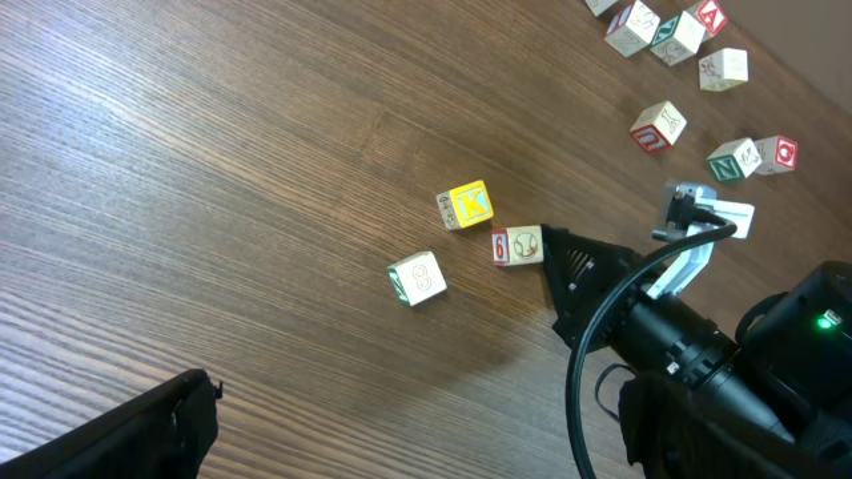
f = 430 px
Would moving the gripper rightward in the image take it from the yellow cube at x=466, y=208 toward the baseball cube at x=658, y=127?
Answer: yes
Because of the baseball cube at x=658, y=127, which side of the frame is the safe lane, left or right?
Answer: left
